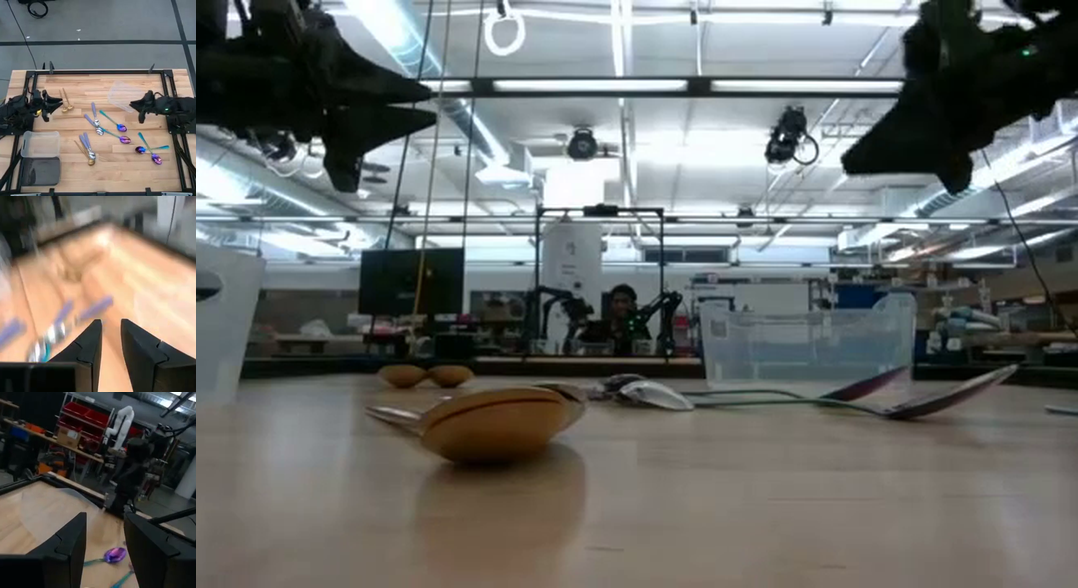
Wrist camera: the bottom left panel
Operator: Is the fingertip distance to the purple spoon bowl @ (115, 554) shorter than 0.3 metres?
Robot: no
